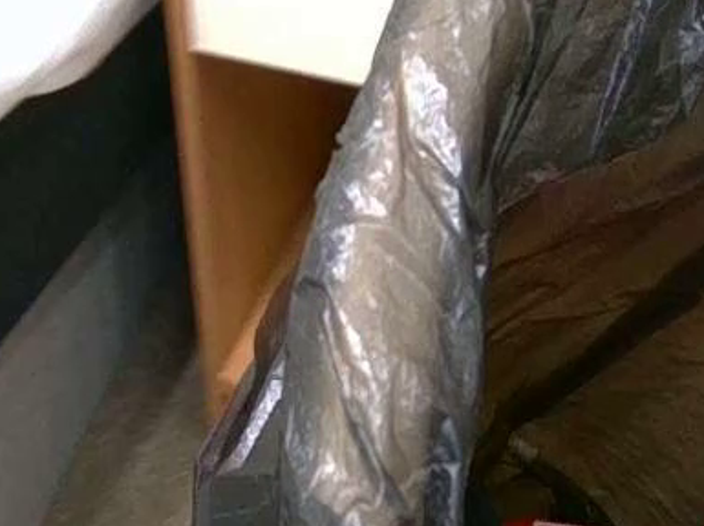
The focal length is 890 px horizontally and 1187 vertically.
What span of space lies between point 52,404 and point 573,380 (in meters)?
0.458

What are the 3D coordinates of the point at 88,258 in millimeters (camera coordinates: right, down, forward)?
(-178, -2, 591)

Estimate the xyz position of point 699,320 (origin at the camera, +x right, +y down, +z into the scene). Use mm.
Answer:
(79, 10, 214)

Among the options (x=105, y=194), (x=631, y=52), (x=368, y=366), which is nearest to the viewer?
(x=368, y=366)

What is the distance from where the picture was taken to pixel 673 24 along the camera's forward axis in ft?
0.484

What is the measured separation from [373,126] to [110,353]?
58.8 cm

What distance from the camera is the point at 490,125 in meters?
0.108

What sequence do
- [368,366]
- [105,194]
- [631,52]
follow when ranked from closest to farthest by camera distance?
[368,366] < [631,52] < [105,194]

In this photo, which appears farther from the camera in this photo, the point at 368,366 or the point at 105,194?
the point at 105,194

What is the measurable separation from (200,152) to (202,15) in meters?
0.063

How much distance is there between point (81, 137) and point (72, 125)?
1.5 cm

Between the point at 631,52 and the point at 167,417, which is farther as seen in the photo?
the point at 167,417

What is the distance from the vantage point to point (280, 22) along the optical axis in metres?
0.502

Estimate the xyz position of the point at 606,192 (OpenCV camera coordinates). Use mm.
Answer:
(48, -10, 179)

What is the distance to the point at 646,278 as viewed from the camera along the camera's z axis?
0.660 feet

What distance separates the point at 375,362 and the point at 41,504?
1.837 ft

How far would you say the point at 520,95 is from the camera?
4.72 inches

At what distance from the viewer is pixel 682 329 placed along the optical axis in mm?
214

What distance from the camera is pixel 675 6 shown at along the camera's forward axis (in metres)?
0.146

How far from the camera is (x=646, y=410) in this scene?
219 millimetres

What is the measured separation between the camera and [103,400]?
0.684 m

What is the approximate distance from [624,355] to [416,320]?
127mm
